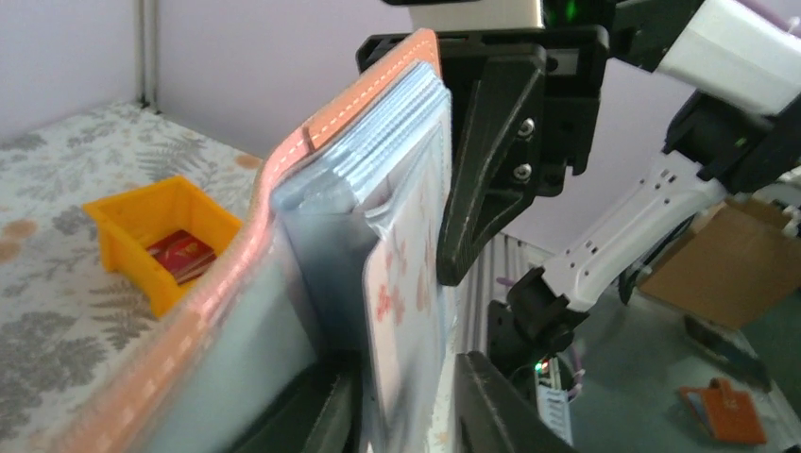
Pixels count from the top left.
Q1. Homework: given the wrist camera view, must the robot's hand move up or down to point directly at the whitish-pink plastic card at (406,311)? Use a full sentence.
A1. To line up on the whitish-pink plastic card at (406,311), the camera view shows the gripper should go up.

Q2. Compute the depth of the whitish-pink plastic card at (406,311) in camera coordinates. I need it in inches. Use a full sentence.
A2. Relative to the camera, the whitish-pink plastic card at (406,311) sits at a depth of 3.5 inches.

